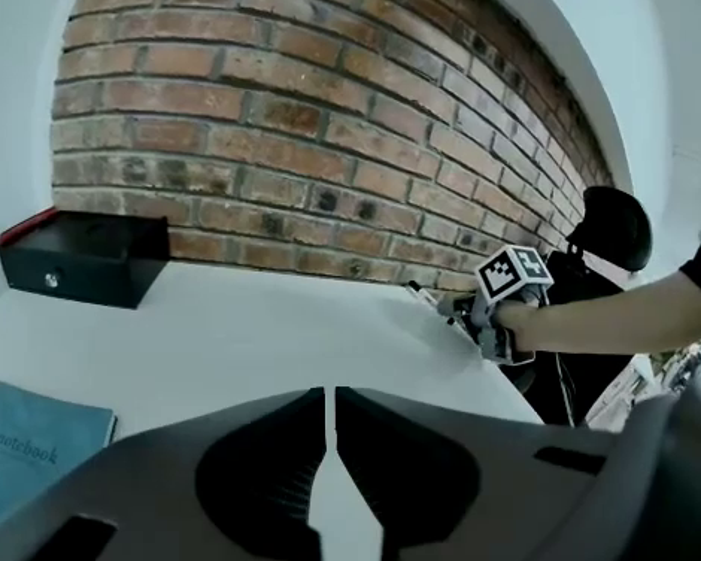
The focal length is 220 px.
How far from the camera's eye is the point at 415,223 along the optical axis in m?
0.465

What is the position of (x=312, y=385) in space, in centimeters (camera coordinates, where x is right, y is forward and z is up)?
(-4.0, 23.1, -11.5)

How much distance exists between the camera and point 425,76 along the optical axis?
0.316 metres

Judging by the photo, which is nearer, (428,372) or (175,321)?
(175,321)

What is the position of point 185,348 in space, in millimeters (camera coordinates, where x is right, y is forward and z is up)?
(-180, 206, -77)

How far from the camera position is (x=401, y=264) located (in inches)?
20.03

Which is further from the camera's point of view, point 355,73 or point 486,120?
point 486,120

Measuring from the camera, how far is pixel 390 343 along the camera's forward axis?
33.8 cm

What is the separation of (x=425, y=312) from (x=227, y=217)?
41.9 cm

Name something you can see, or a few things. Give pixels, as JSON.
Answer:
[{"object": "blue notebook", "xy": [18, 473]}, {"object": "black box", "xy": [82, 255]}]

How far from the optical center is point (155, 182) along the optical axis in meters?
0.259

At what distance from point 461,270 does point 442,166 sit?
29.0 centimetres

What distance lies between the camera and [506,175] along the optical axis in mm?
487

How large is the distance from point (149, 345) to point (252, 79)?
380 millimetres

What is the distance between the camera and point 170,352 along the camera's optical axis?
0.192 meters

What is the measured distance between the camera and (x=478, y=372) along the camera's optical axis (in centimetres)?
33.9

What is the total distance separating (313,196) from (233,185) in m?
0.134

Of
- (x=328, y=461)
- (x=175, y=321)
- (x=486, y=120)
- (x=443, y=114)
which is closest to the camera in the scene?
(x=328, y=461)
